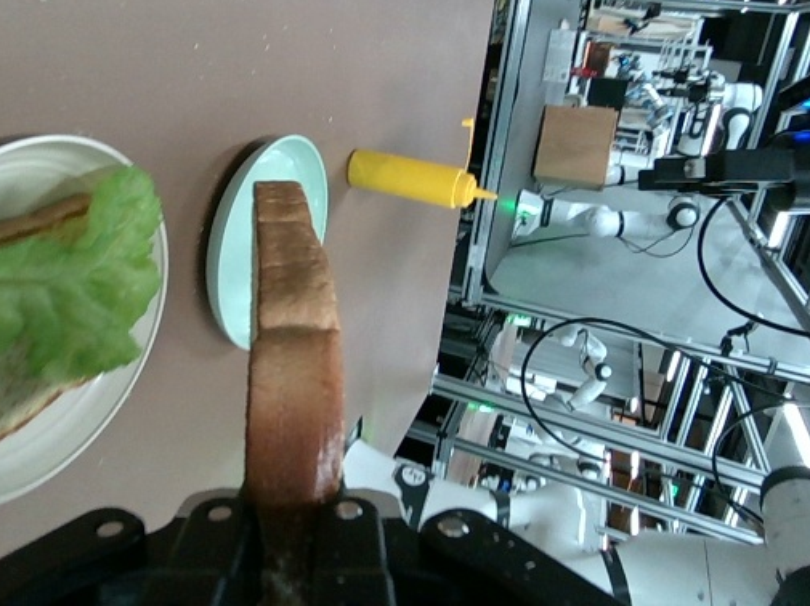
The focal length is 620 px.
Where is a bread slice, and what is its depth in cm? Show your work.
Position in the image: (295, 377)
Edge pixels: (249, 393), (342, 396)
Apparent size = √((342 − 249)² + (396 − 393)²) = 93 px
True size ≈ 1.7 cm
Distance from the camera = focal length × true size ÷ apparent size = 620 × 1.7 ÷ 93 = 11.3 cm
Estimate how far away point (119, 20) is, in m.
0.371
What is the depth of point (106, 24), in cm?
36.3
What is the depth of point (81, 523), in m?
0.113
